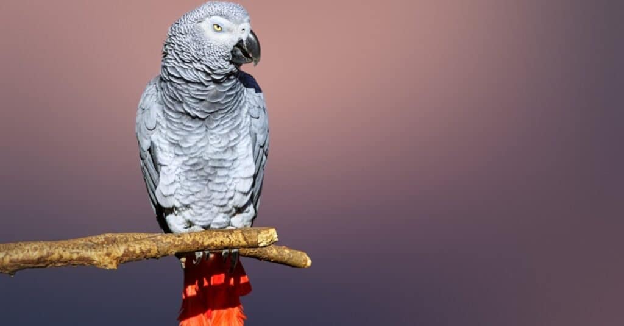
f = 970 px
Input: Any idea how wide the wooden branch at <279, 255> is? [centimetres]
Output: 1.7 cm
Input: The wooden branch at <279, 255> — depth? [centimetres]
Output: 92.3 cm
